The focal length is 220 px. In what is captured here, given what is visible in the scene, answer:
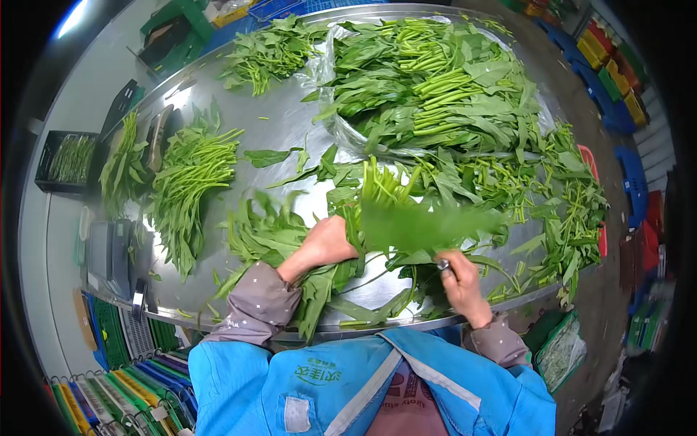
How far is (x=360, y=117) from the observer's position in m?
0.418

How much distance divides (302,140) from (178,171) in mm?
370

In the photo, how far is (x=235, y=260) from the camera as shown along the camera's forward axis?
1.700 ft

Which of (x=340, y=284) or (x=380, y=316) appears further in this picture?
(x=380, y=316)

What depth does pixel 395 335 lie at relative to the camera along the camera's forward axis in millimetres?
303

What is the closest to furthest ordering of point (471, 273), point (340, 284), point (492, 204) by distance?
point (471, 273) → point (340, 284) → point (492, 204)

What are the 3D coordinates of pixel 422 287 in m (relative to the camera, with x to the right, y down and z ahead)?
(0.170, 0.136, 0.436)

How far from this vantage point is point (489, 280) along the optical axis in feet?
1.373

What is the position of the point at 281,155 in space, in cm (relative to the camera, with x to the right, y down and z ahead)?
(-15.3, -17.0, 53.3)

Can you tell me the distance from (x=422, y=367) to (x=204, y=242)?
23.33 inches

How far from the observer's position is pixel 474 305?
0.914 feet

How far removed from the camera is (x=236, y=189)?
54.0cm

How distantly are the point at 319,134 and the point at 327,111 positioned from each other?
105mm

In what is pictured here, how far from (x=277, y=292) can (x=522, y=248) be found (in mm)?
549

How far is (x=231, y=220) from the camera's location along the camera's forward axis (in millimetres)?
481

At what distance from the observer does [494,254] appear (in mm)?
423

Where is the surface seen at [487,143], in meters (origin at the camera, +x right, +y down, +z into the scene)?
(0.301, -0.164, 0.368)

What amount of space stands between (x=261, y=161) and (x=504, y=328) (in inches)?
24.98

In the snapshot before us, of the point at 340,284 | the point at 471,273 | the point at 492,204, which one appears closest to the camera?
the point at 471,273

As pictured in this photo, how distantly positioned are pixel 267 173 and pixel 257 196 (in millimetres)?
79

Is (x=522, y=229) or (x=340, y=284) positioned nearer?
(x=340, y=284)

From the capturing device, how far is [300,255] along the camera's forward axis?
12.48 inches

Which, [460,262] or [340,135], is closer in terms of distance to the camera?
[460,262]
